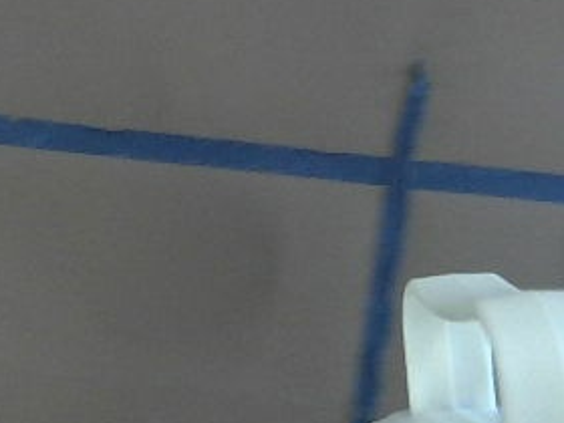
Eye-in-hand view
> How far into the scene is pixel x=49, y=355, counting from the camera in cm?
31.3 centimetres
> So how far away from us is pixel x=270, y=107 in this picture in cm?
31.8 centimetres
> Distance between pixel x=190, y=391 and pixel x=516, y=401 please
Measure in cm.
18.5 centimetres
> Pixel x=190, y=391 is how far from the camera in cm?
31.8 centimetres
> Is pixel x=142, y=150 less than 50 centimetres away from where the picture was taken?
yes
